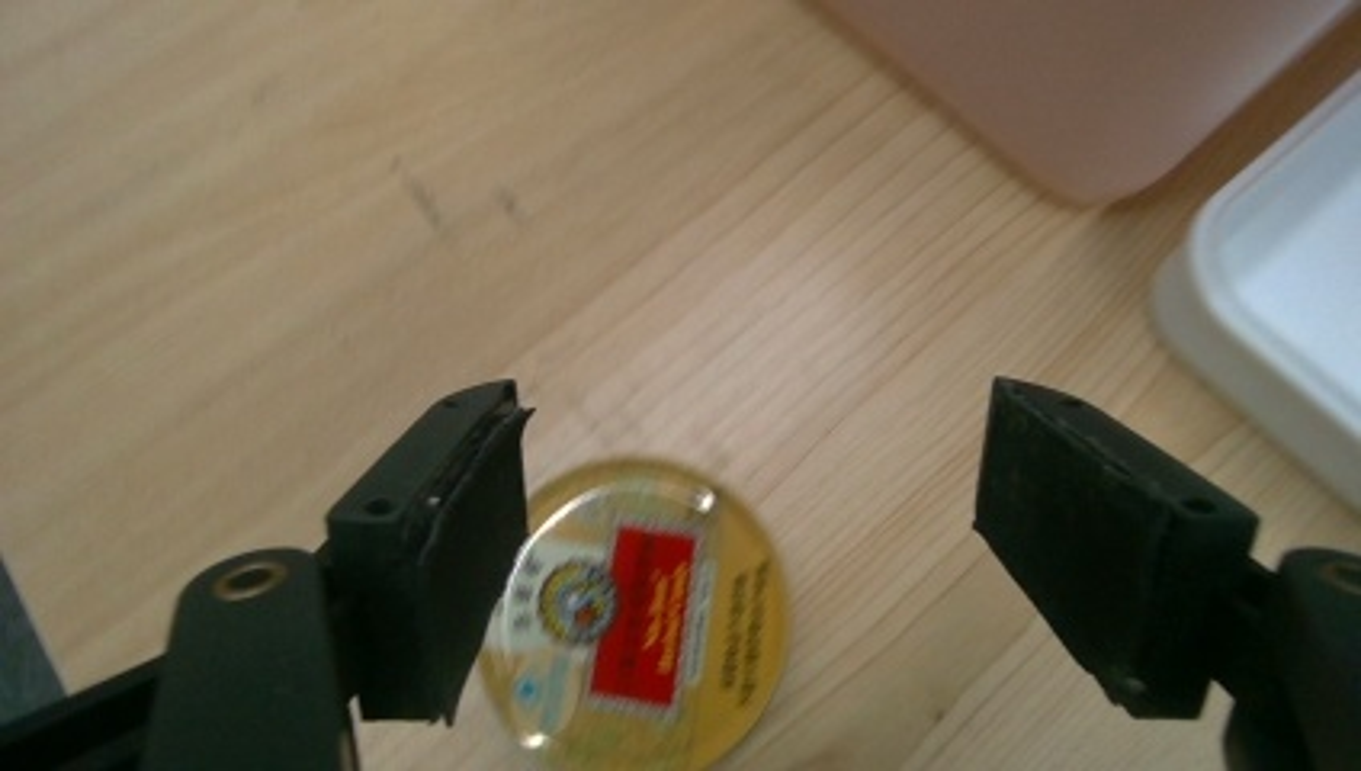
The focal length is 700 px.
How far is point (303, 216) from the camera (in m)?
0.216
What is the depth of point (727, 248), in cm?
20.5
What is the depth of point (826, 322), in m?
0.197
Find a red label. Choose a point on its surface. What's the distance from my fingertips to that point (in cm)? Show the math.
Where the fingertips would meet: at (740, 432), depth ≈ 11.4 cm
Red label: at (637, 673), depth ≈ 14.7 cm
Forward = object depth − fingertip depth = 14.7 − 11.4 = 3.3 cm
Right of the fingertips ≈ -1.9 cm
Down from the fingertips ≈ 5.3 cm
Total distance = √(forward² + right² + down²) = √(3.3² + (-1.9)² + 5.3²) = 6.5 cm
